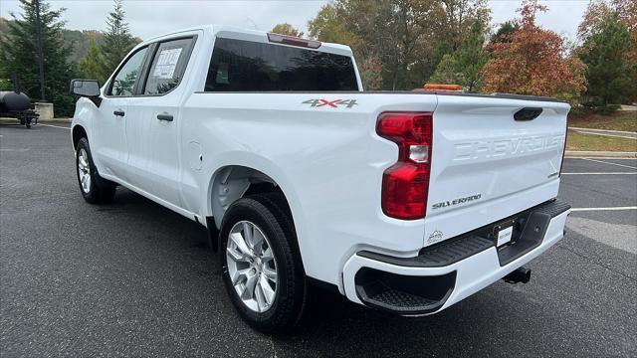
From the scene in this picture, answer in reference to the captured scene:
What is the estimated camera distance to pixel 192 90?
10.6ft

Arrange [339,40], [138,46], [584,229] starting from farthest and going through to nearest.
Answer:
1. [339,40]
2. [584,229]
3. [138,46]

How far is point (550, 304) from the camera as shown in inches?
130

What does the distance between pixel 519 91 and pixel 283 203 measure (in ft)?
55.6

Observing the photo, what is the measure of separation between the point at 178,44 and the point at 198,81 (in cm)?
65

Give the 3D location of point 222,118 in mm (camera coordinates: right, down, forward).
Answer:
(-626, -393, 2836)

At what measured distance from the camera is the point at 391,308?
1.97m

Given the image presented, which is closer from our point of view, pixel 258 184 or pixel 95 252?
pixel 258 184

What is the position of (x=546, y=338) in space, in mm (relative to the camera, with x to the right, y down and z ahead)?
(1487, 1040, 2830)

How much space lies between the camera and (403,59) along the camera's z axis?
48.4 meters

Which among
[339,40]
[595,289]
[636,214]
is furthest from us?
[339,40]

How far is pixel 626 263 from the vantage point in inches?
168

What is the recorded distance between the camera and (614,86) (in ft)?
93.8

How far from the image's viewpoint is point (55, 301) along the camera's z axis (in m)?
3.03

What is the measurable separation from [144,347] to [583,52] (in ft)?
109

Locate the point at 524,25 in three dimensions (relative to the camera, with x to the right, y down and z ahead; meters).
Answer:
(8.18, -6.12, 17.30)

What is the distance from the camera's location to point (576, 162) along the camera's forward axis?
39.5 ft

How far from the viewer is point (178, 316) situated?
9.50ft

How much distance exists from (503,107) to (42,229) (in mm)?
4524

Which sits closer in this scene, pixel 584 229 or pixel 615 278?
pixel 615 278

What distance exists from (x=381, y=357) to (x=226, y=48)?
8.23 ft

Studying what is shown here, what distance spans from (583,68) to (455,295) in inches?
914

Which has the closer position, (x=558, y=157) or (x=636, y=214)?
(x=558, y=157)
